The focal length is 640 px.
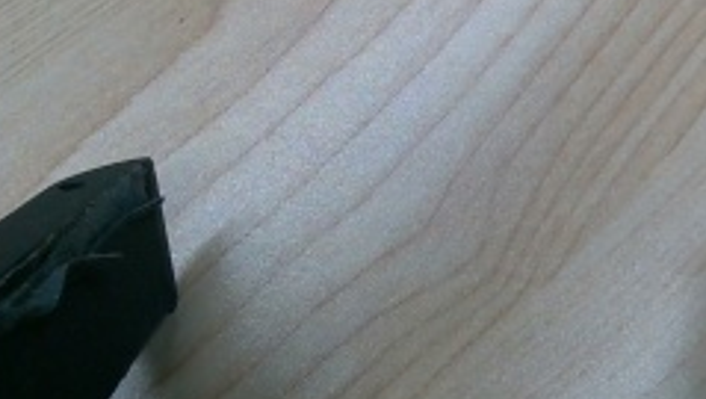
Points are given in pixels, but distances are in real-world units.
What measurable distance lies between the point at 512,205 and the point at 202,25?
0.204 feet

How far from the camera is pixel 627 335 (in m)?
0.087

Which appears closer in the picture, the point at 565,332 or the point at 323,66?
the point at 565,332

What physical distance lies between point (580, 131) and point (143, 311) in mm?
69

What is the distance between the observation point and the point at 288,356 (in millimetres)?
92

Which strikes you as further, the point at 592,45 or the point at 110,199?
the point at 592,45

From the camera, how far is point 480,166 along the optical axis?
100mm

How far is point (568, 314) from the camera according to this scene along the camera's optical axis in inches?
3.52

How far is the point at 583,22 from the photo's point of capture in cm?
10.8

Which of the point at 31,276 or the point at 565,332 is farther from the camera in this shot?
the point at 565,332

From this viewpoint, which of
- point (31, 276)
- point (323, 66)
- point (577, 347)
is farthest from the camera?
point (323, 66)

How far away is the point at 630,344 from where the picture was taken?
87 mm

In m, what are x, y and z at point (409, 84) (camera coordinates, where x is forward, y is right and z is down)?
(0.107, 0.010, -0.019)

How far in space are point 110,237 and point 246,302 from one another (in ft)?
0.084

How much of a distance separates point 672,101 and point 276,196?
66 millimetres

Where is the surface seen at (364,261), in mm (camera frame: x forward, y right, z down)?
(96, 2, 9)

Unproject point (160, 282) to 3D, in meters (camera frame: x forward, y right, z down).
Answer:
(0.089, -0.025, 0.011)

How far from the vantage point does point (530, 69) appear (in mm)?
105

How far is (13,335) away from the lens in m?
0.061

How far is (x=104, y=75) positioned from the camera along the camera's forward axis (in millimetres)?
113

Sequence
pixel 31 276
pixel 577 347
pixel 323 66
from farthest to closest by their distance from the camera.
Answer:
1. pixel 323 66
2. pixel 577 347
3. pixel 31 276

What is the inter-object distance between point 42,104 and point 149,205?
4.1 cm

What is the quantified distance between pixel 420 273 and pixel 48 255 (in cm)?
4.9
